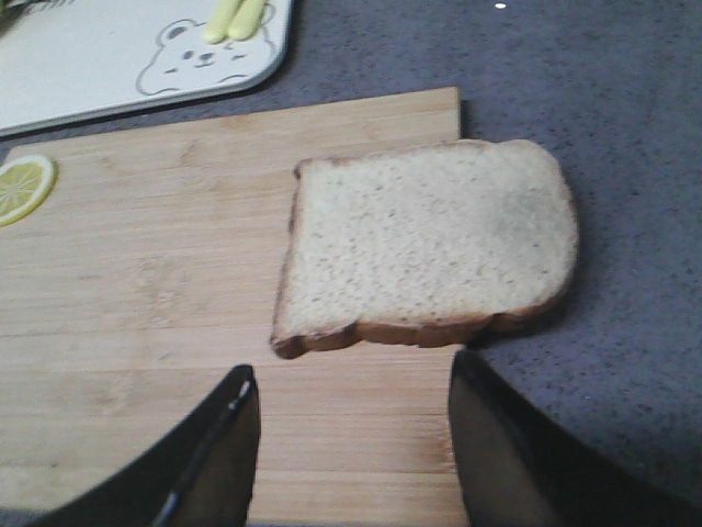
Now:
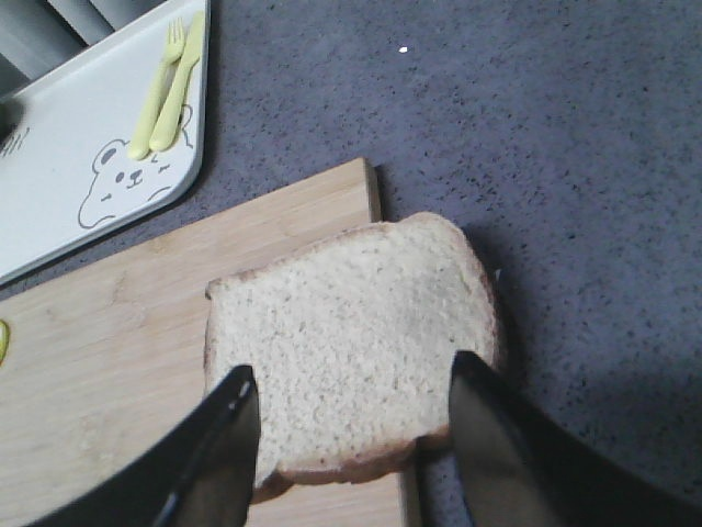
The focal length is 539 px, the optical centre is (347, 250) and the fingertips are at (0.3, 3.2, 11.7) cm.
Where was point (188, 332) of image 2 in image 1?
[262, 203]
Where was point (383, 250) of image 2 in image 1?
[479, 164]
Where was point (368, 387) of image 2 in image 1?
[452, 269]
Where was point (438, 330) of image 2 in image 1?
[525, 236]
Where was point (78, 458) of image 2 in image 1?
[133, 292]
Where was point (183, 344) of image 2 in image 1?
[257, 212]
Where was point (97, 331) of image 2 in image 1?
[160, 186]
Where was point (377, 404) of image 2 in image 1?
[460, 284]
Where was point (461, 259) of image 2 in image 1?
[552, 184]
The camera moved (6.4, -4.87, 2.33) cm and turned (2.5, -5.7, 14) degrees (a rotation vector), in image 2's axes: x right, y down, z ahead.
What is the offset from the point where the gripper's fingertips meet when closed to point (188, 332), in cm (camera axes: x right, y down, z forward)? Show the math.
In image 1: (262, 203)
Lens distortion: small
Without the rotation = (262, 203) rotated by (-2.5, 5.7, -14) degrees = (310, 242)
Disparity in x = 310 - 188 = 122 px
Pixels from centre = 310 - 347 = -37 px
Depth = (focal length · move right - pixels from centre · move ahead) / disparity = (539 · 6.4 - (-37) · 2.33) / 122 = (3449.6 - (-86.21)) / 122 = 3535.81 / 122 = 29.0 cm
Right of the camera = (x - centre x) · depth / focal length = (188 - 347) · 29.0 / 539 = -8.6 cm
Down from the camera = (y - centre y) · depth / focal length = (332 - 250) · 29.0 / 539 = 4.4 cm
From the fingertips = (right, down, depth) - fingertips = (-8.6, 4.4, 29.0) - (0.3, 3.2, 11.7) = (-8.9, 1.2, 17.3) cm
Between the fingers? no
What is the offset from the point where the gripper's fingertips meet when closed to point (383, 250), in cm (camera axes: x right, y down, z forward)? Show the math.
In image 1: (479, 164)
Lens distortion: small
Without the rotation = (479, 164) rotated by (-2.5, 5.7, -14) degrees = (513, 149)
Disparity in x = 513 - 383 = 130 px
Pixels from centre = 513 - 347 = 166 px
Depth = (focal length · move right - pixels from centre · move ahead) / disparity = (539 · 6.4 - 166 · 2.33) / 130 = (3449.6 - 386.78) / 130 = 3062.82 / 130 = 23.6 cm
Right of the camera = (x - centre x) · depth / focal length = (383 - 347) · 23.6 / 539 = 1.6 cm
Down from the camera = (y - centre y) · depth / focal length = (250 - 250) · 23.6 / 539 = 0.0 cm
From the fingertips = (right, down, depth) - fingertips = (1.6, 0.0, 23.6) - (0.3, 3.2, 11.7) = (1.3, -3.2, 11.9) cm
Between the fingers? no
